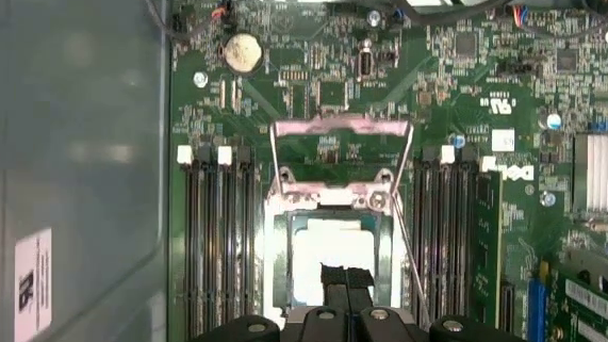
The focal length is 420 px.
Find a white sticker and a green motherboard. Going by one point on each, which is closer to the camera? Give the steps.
White sticker: pixel (32, 304), depth ≈ 12.3 cm
Green motherboard: pixel (510, 108), depth ≈ 24.0 cm
Comparison: 12.3 < 24.0
Answer: white sticker
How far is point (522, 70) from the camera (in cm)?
23.2
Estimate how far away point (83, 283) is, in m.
0.151
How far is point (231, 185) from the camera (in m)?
0.231
